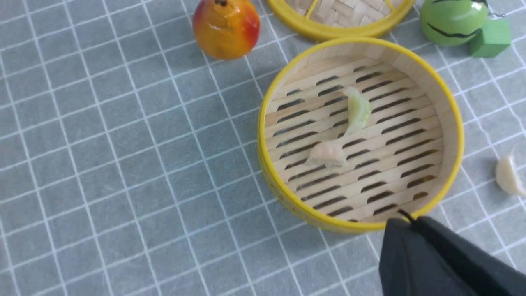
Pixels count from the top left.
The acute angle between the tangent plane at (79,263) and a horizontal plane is 0°.
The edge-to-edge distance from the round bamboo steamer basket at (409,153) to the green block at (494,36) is 10 cm.
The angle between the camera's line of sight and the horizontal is 77°.
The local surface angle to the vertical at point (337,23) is 81°.
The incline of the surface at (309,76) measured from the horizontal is 8°.
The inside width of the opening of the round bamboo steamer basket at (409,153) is 21 cm.
